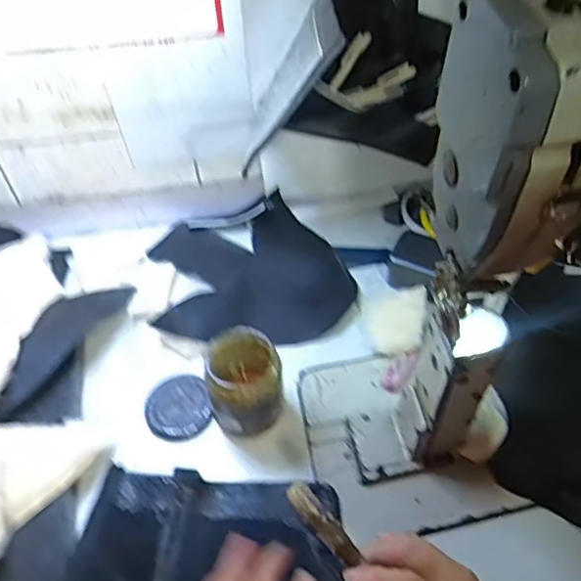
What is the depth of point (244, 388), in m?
0.486
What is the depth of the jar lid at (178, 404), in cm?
54.9
